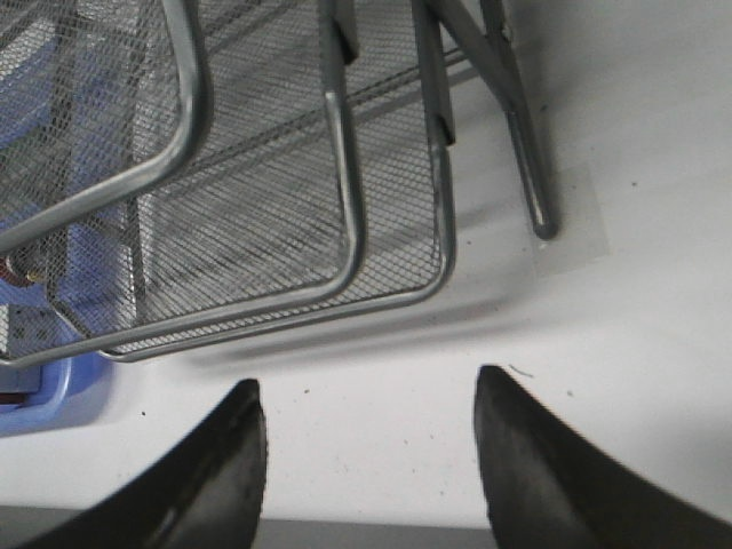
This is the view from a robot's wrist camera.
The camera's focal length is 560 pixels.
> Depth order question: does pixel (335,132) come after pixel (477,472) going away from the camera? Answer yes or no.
no
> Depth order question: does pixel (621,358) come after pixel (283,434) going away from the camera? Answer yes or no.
no
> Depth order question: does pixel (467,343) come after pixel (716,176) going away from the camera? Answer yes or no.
yes
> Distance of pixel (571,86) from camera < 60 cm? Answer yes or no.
yes
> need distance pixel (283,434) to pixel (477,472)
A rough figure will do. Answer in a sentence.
Taking depth into account, pixel (283,434) and pixel (477,472) are 11 cm apart.
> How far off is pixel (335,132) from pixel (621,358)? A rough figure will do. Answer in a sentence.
The direct distance between pixel (621,358) and pixel (335,132) works out to 14 cm.
